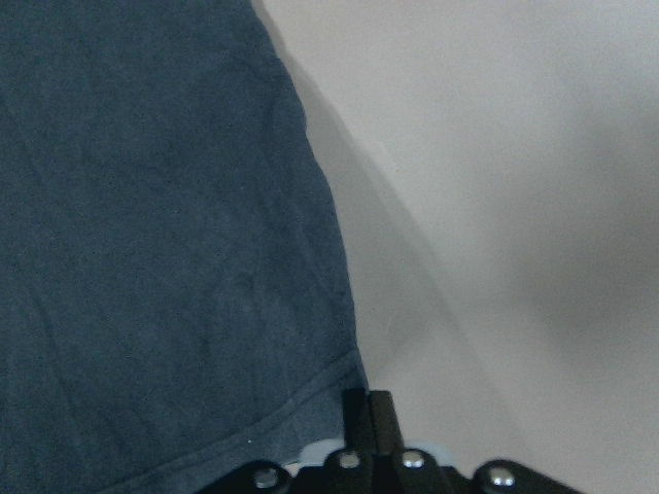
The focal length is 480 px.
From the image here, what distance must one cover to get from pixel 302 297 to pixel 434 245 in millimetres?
80

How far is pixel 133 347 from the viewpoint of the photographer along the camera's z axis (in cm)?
21.0

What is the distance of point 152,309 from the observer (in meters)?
0.214

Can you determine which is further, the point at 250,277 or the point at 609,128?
the point at 609,128

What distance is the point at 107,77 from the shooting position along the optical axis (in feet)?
0.781

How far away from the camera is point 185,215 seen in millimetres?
223

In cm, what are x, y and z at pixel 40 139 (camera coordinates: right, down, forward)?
(-14.4, -5.3, 23.5)

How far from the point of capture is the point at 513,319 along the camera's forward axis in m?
0.242

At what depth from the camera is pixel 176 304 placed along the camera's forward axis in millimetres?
215

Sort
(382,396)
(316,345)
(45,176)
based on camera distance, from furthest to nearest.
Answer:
(45,176) > (316,345) > (382,396)

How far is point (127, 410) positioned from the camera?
20.7 centimetres

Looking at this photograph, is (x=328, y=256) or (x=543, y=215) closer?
(x=328, y=256)

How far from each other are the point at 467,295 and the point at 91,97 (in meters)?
0.215

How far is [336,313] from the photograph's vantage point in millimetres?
203

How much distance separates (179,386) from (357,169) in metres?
0.137

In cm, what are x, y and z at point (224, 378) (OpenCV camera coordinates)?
(-4.7, 5.9, 21.0)

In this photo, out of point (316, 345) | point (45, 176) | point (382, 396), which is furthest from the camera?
point (45, 176)

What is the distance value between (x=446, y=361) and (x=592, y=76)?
16.5 cm

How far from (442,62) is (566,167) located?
85 mm

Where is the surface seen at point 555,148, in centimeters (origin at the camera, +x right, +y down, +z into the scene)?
(11.6, -5.0, 24.5)

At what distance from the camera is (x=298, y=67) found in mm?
258

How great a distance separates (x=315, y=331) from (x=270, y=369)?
0.087 ft

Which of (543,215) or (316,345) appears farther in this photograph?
(543,215)
